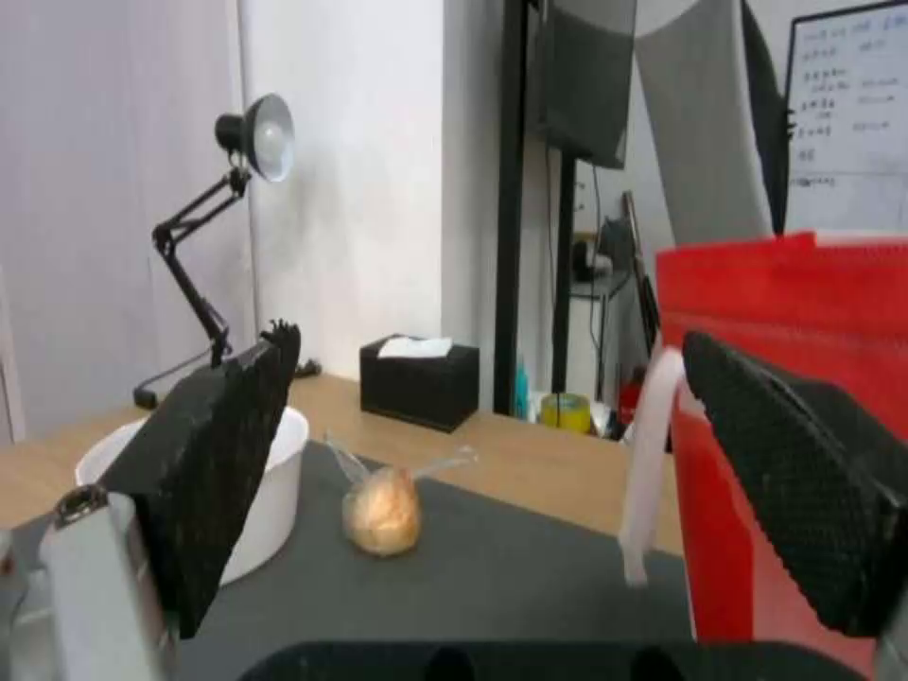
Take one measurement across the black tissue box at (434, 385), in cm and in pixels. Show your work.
Real size ≈ 22.4 cm
Edges: (361, 376), (478, 391)
Size in pixels = √((478 - 361)² + (391 - 376)²) = 118 px
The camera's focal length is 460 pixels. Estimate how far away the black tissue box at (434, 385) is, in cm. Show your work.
Depth = focal length · real size / size in pixels = 460 · 22.4 / 118 = 87.3 cm
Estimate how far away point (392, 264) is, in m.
0.969
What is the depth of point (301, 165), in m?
1.044
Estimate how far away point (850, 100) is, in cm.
203.4
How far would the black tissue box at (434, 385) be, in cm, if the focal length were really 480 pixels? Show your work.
Depth = focal length · real size / size in pixels = 480 · 22.4 / 118 = 91.1 cm
